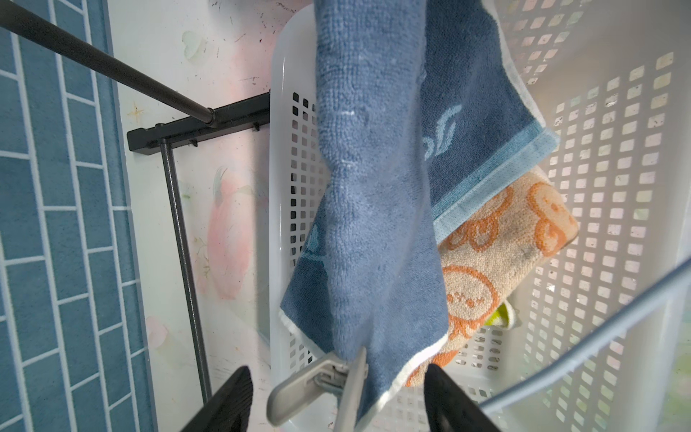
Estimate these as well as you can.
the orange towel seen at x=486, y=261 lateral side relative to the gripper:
right
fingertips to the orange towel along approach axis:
91 millimetres
